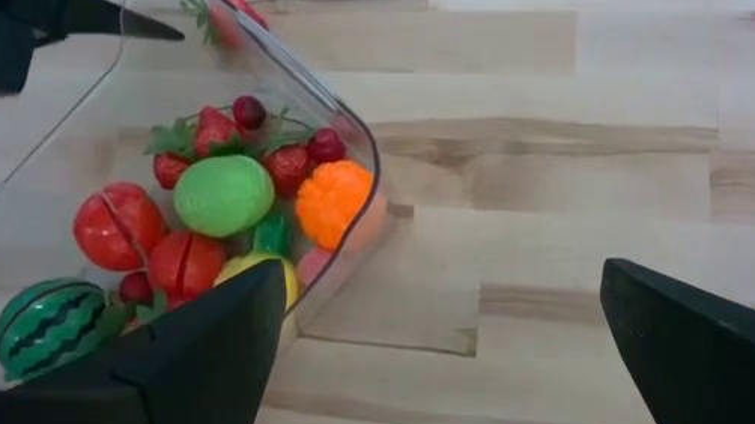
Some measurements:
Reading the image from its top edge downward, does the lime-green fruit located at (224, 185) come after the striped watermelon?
no
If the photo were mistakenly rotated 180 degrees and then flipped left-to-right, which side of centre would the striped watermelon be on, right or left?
left
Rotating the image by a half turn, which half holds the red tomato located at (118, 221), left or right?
right
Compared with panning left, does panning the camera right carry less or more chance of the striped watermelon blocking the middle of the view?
less
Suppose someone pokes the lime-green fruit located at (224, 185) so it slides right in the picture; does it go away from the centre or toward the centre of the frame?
toward the centre
